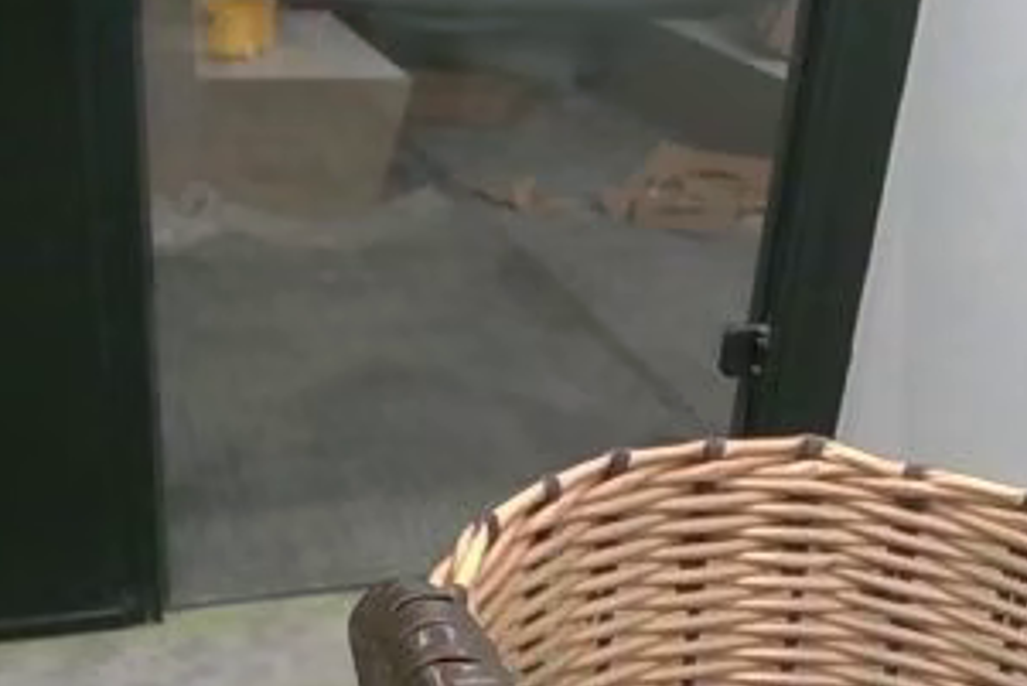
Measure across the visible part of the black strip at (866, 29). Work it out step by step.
True size ≈ 16.1 cm
Edge pixels: (803, 17), (913, 39)
Size in the image = √((913 - 803)² + (39 - 17)²) = 112 px
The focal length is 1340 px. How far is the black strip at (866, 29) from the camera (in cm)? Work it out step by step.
Distance = focal length · true size / size in the image = 1340 · 16.1 / 112 = 192.6 cm
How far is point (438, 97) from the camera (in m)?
1.724
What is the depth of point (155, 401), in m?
1.768
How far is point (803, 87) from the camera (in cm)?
186.8
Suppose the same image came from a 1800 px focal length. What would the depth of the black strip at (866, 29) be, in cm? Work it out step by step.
Distance = focal length · true size / size in the image = 1800 · 16.1 / 112 = 258.8 cm
